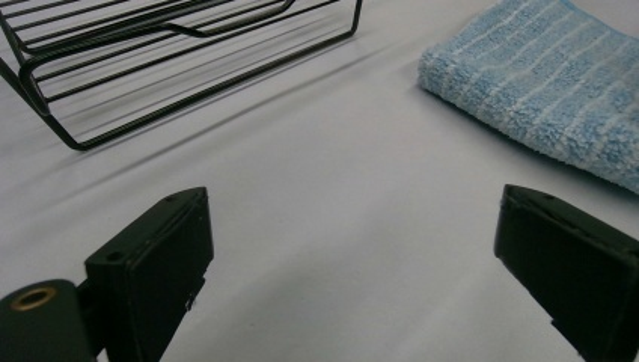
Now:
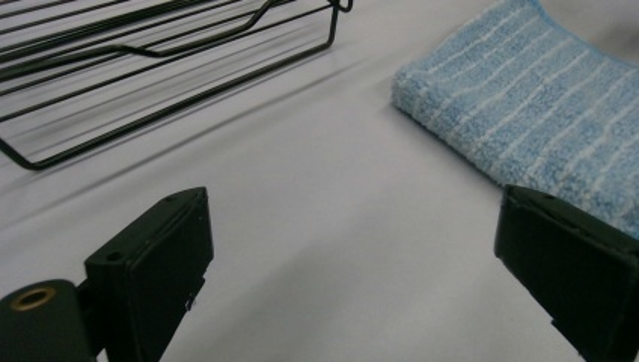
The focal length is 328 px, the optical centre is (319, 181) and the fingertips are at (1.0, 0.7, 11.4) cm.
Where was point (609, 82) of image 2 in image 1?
[631, 60]
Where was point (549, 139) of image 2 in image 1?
[583, 104]
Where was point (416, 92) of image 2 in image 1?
[444, 69]
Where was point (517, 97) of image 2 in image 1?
[543, 73]
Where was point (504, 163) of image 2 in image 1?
[539, 128]
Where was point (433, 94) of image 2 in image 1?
[461, 70]
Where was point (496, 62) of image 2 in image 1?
[519, 43]
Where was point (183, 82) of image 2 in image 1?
[214, 68]
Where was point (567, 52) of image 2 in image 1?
[588, 32]
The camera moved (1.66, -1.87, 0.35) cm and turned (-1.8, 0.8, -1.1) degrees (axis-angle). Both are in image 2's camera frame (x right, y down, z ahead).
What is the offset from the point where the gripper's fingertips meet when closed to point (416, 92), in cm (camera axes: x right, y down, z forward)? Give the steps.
Same point in image 1: (444, 69)
Lens distortion: small
Corrected for the turn = (444, 69) rotated by (1.8, -0.8, 1.1) degrees = (442, 60)
Parallax in y = 60 - 92 = -32 px
Pixels from centre = 60 - 181 = -121 px
Depth = (focal length * move down - pixels from centre * move ahead) / parallax = (328 * (-1.87) - (-121) * 0.35) / (-32) = (-613.36 - (-42.35)) / (-32) = -571.01 / (-32) = 17.8 cm
Right of the camera = (x - centre x) * depth / focal length = (416 - 319) * 17.8 / 328 = 5.3 cm
Down from the camera = (y - centre y) * depth / focal length = (92 - 181) * 17.8 / 328 = -4.8 cm
From the fingertips = (right, down, depth) - fingertips = (5.3, -4.8, 17.8) - (1.0, 0.7, 11.4) = (4.3, -5.5, 6.4) cm
Is that point where the fingertips would close? no
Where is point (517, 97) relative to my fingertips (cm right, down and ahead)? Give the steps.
Same point in image 1: (543, 73)
Lens distortion: small
Corrected for the turn = (543, 73) rotated by (1.8, -0.8, 1.1) degrees = (541, 67)
Parallax in y = 67 - 97 = -30 px
Pixels from centre = 67 - 181 = -114 px
Depth = (focal length * move down - pixels from centre * move ahead) / parallax = (328 * (-1.87) - (-114) * 0.35) / (-30) = (-613.36 - (-39.9)) / (-30) = -573.46 / (-30) = 19.1 cm
Right of the camera = (x - centre x) * depth / focal length = (517 - 319) * 19.1 / 328 = 11.5 cm
Down from the camera = (y - centre y) * depth / focal length = (97 - 181) * 19.1 / 328 = -4.9 cm
From the fingertips = (right, down, depth) - fingertips = (11.5, -4.9, 19.1) - (1.0, 0.7, 11.4) = (10.5, -5.6, 7.7) cm
Is that point where the fingertips would close? no
